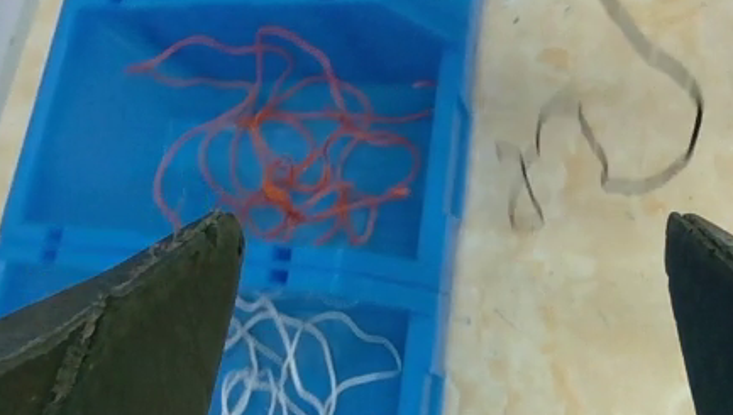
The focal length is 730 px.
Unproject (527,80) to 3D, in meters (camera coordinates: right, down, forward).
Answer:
(0.104, -0.082, 0.460)

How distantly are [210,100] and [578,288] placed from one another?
0.286 metres

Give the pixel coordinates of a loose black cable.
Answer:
(696,127)

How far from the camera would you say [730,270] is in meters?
0.111

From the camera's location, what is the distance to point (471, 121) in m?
0.441

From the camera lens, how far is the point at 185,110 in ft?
1.753

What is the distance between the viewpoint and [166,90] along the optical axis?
1.712 feet

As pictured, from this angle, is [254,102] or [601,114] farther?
[254,102]

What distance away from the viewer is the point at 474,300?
1.448ft

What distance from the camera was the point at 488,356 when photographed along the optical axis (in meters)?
0.432

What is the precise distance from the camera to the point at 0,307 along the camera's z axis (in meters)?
0.419

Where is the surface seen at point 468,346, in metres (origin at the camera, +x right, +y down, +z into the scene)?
(0.061, 0.081, 0.437)

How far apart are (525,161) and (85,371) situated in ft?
1.251

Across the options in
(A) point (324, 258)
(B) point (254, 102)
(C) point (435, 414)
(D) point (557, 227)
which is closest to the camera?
(A) point (324, 258)

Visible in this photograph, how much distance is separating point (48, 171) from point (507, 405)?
11.56 inches

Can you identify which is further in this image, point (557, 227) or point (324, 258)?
point (557, 227)

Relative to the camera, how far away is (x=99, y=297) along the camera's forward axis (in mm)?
106

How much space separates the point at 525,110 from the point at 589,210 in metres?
0.076
